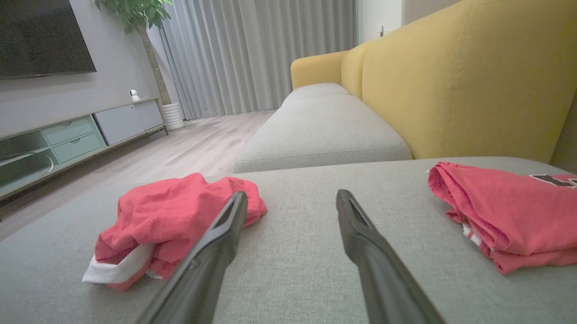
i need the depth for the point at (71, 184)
1.775 meters.
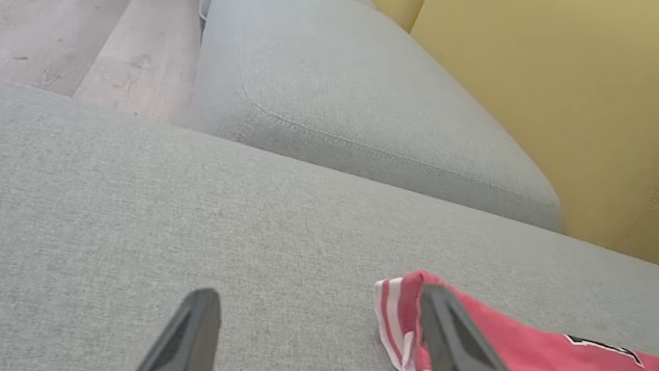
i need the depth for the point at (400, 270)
0.343 meters.
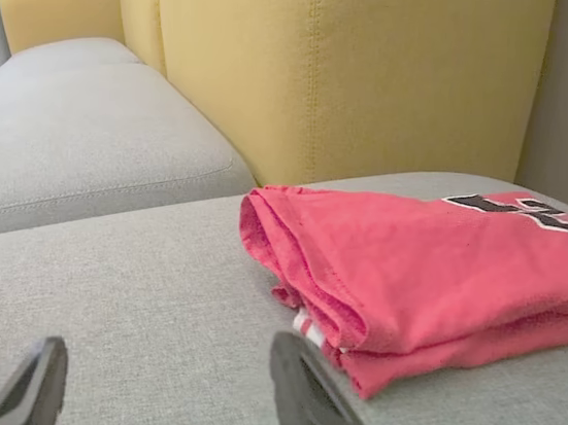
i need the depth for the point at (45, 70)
1.524 meters.
